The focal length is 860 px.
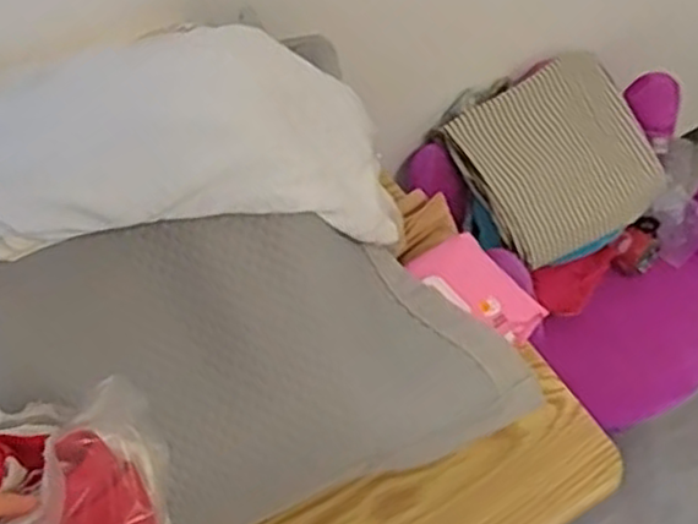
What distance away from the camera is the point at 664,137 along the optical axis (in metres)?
1.32

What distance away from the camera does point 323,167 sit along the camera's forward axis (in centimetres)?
70.7

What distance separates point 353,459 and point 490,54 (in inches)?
26.73

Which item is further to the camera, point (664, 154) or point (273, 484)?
point (664, 154)

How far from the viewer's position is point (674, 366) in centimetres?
137.6

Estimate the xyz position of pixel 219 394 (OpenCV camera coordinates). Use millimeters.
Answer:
(-104, 106, 685)

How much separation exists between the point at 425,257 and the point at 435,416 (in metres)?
0.17

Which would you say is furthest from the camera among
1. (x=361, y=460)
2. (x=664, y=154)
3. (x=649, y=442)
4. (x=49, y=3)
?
(x=649, y=442)

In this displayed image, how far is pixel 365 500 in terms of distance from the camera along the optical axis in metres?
0.79

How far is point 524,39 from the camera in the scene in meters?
1.20

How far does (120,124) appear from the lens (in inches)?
26.53

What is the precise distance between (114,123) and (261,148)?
0.390 ft

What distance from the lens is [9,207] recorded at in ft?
2.17

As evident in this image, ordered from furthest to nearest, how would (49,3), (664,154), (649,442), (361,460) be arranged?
(649,442), (664,154), (361,460), (49,3)

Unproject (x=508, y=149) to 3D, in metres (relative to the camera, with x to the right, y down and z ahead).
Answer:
(0.230, -0.162, 1.239)

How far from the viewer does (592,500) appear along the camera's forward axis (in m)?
0.79

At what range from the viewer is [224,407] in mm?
683

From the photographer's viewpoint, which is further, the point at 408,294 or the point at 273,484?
the point at 408,294

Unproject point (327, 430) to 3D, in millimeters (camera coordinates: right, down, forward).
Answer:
(-18, 135, 692)

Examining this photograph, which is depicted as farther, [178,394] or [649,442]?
[649,442]

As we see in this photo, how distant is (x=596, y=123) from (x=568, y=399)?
0.55m

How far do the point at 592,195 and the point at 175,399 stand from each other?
2.511 ft

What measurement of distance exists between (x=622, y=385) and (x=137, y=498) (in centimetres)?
98.3
